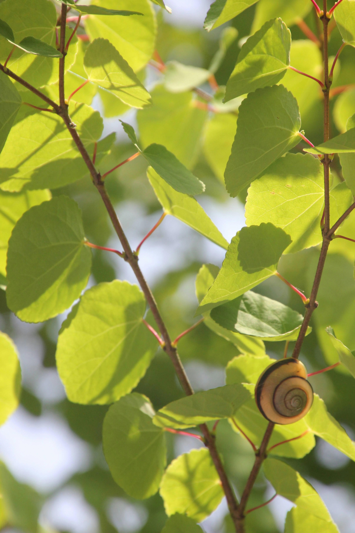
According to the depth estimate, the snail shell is 206 millimeters from the camera.
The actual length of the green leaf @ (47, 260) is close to 44 millimeters.
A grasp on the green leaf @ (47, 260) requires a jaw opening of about 29 millimeters.
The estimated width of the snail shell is 20 millimeters.
